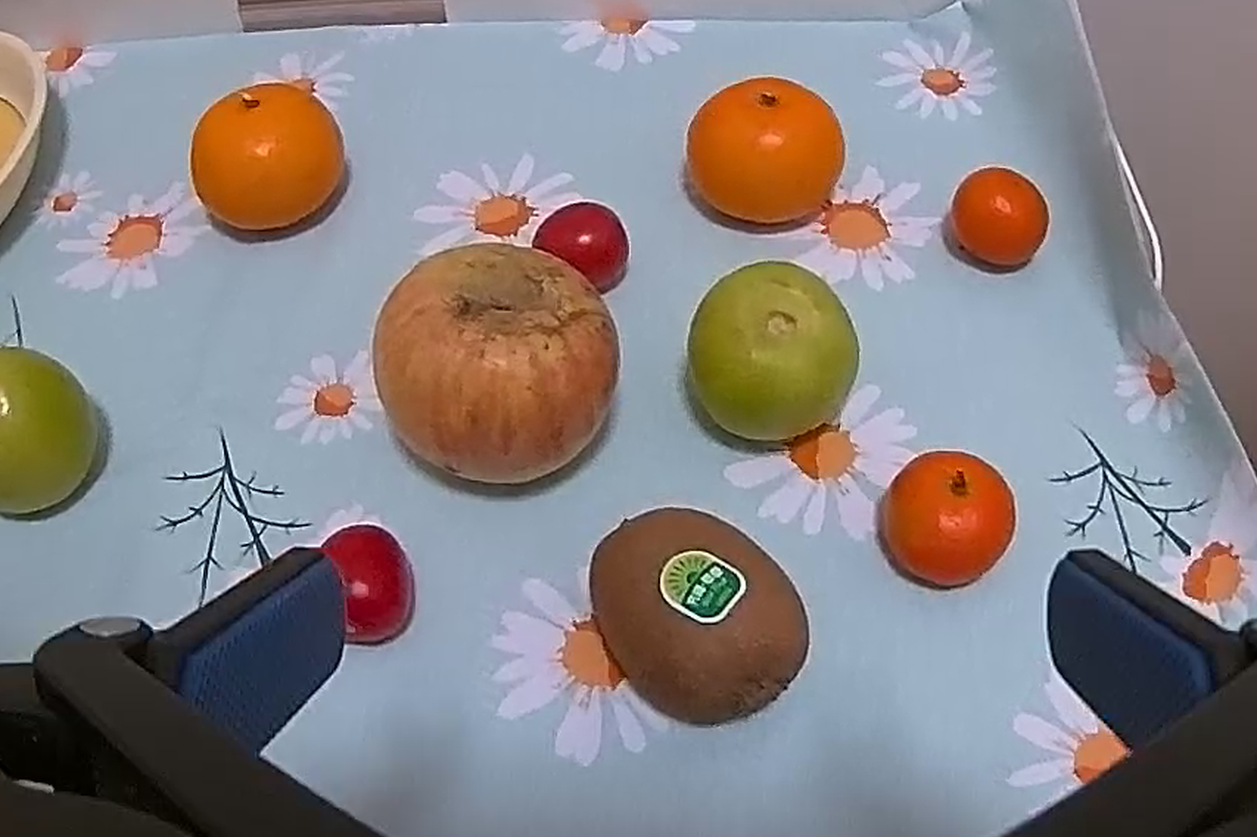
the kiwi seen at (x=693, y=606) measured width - 6 centimeters
